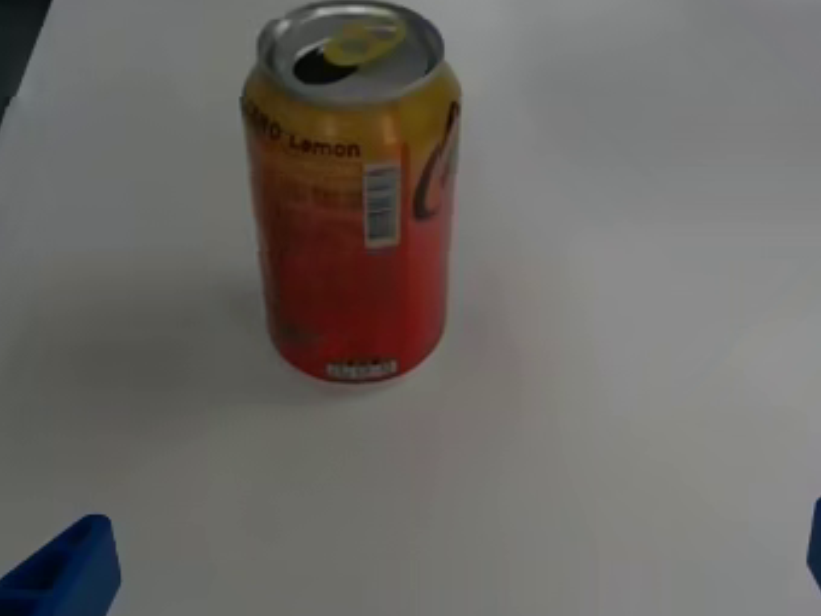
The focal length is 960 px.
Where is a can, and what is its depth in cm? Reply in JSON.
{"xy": [351, 141], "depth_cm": 26.1}
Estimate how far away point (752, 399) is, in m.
0.354
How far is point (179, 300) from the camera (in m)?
0.363
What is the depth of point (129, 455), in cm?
31.1
